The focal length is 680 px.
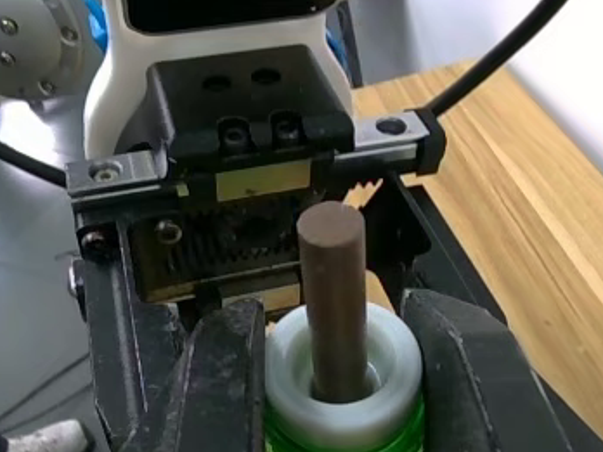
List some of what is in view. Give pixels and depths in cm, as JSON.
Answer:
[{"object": "white collar", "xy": [343, 426], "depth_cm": 8.1}, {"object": "brown wick", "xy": [335, 302], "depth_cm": 7.7}]

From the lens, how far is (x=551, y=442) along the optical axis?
6.6 cm

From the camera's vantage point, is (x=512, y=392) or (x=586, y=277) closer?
(x=512, y=392)

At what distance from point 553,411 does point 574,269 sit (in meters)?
0.394

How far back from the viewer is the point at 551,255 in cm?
44.9

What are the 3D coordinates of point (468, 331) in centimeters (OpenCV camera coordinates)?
(2.0, 1.3, 8.1)

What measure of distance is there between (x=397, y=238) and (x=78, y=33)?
125mm

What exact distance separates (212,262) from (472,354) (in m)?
0.075

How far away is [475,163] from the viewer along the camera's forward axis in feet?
1.781

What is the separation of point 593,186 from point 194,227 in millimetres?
425

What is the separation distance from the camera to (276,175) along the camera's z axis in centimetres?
13.2

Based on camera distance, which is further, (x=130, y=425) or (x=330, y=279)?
(x=130, y=425)

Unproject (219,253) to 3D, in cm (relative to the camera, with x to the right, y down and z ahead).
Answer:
(-1.8, 0.6, 14.2)

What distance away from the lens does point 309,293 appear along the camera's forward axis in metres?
0.078

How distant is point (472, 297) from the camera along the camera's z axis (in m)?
0.132

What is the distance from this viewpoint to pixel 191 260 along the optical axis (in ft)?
0.459

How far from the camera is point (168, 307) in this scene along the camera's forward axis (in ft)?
0.449

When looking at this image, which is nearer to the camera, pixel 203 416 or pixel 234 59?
pixel 203 416
